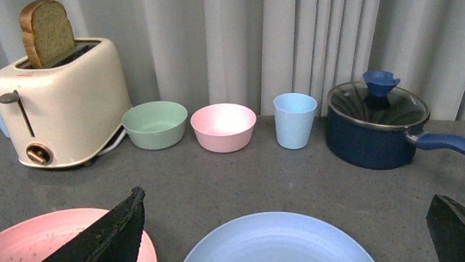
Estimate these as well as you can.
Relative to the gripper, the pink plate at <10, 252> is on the left.
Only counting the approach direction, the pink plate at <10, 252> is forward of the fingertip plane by 18.9cm.
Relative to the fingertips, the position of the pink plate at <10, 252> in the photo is lower.
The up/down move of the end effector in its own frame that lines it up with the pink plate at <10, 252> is 25.1cm down.
